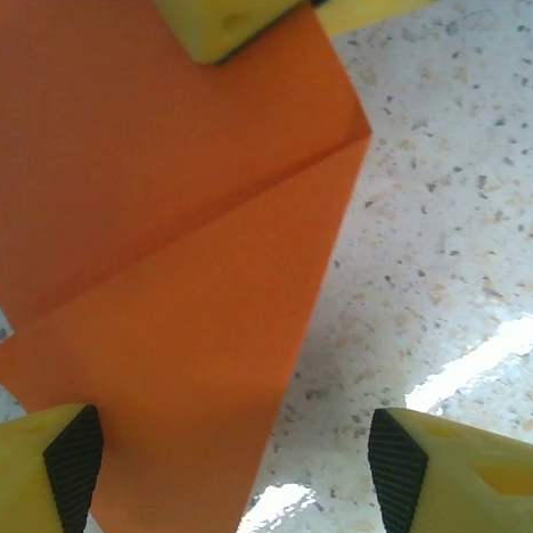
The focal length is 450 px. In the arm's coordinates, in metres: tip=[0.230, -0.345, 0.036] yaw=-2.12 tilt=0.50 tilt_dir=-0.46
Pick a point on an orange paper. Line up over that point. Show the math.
Orange paper: at (161, 220)
Where the gripper would land: (239, 399)
Gap right in the picture ≈ -0.020 m
Gap up in the picture ≈ 0.046 m
Picture right, in the arm's axes = (cos(yaw), sin(yaw)) = (cos(-2.12), sin(-2.12)) = (-0.522, -0.853)
Picture up, in the arm's axes = (-sin(yaw), cos(yaw)) = (0.853, -0.522)
Move = gap right · picture right + gap up · picture up = -0.020 · (-0.522, -0.853) + 0.046 · (0.853, -0.522) = (0.050, -0.007) m
New position = tip + move = (0.230, -0.345) + (0.050, -0.007) = (0.280, -0.352) m
Length of the move = √(0.050² + (-0.007)²) = 0.050 m
Lined up before moving (within 0.02 m)? 0.050 ≥ 0.02, so no
